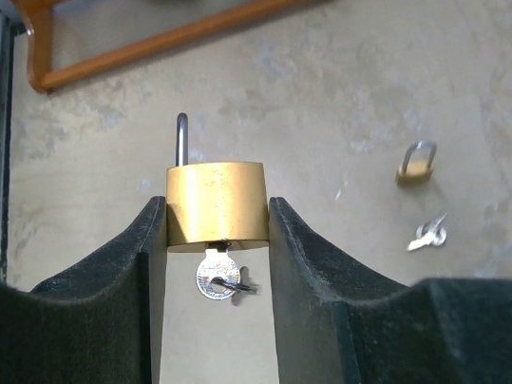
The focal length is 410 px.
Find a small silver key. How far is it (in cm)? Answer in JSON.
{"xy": [431, 234], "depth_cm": 36.6}
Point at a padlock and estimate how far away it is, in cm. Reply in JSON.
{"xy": [414, 172], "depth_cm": 36.7}
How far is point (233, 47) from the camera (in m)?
0.524
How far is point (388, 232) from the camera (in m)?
0.378
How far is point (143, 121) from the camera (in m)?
0.511
